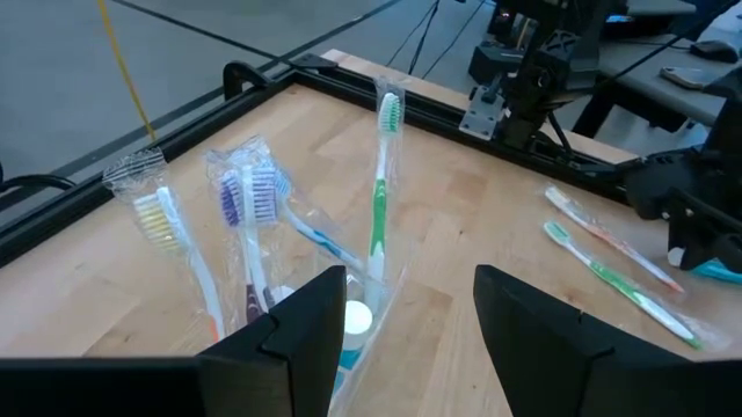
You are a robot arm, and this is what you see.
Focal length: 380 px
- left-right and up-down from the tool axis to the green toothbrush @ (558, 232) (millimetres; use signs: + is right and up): (210, -120)
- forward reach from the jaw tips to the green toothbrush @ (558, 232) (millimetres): 318
